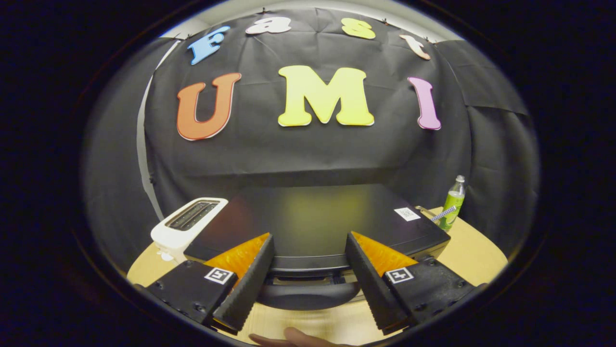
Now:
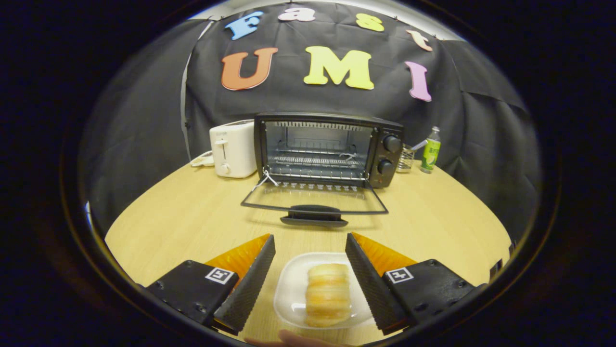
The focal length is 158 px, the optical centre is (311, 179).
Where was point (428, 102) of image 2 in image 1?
[437, 131]
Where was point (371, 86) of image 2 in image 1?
[371, 121]
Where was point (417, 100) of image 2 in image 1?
[427, 131]
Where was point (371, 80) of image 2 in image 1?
[370, 110]
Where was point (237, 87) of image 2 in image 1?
[195, 136]
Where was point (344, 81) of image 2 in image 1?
[335, 116]
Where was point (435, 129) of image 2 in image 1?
[459, 180]
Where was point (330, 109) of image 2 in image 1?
[319, 162]
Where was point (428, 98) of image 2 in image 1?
[438, 125]
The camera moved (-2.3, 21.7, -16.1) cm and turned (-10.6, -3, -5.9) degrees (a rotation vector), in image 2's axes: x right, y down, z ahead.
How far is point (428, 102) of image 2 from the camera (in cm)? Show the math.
In image 1: (437, 131)
Lens distortion: too large to triangulate
Depth ≈ 59.8 cm
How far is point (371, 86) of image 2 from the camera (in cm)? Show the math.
In image 1: (371, 121)
Lens distortion: too large to triangulate
Depth ≈ 61.1 cm
